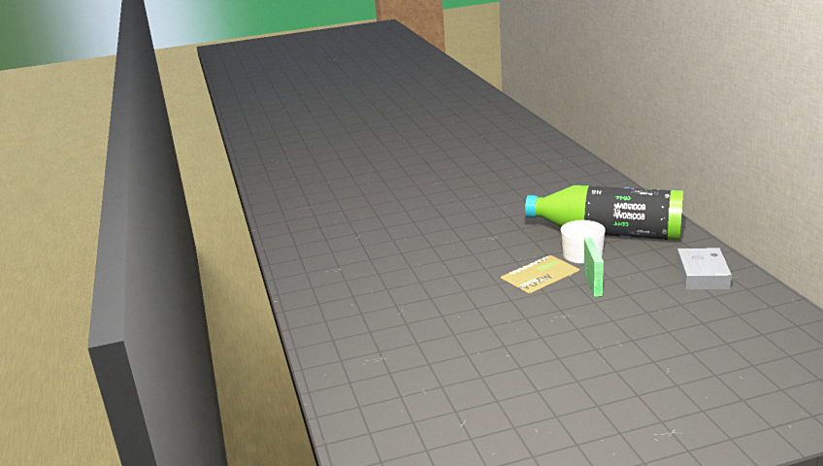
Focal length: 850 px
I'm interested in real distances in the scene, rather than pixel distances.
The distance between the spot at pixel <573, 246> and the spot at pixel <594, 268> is 8.9 cm.
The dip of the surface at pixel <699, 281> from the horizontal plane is 90 degrees.
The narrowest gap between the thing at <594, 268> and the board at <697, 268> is 9.8 cm.
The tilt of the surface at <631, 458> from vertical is 90 degrees.
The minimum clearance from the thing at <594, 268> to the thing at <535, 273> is 0.5 cm.
